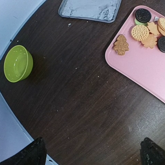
sideways move to the green bowl @ 17,63 (cm; count right as positive) ... -25.4
the green bowl @ 17,63 ahead of fingertips along the approach axis (cm) ... 26.6
the green bowl @ 17,63 above/below tool axis (wrist cam) (cm; positive means down) ... -2.0
